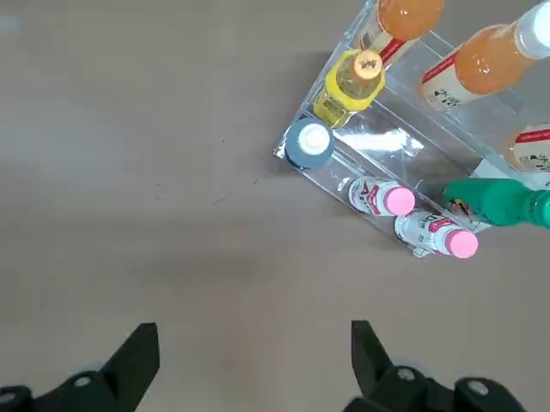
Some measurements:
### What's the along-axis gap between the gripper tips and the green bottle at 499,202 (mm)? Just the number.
274

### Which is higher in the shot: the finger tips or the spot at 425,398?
the finger tips

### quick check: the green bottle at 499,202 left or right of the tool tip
right

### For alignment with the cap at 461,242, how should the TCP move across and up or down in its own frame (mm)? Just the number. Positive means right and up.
[263, -29]

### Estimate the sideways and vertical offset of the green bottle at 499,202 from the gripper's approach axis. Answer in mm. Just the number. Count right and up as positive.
[294, 30]

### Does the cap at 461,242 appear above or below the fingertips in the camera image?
above

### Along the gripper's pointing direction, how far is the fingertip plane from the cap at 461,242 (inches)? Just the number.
11.9

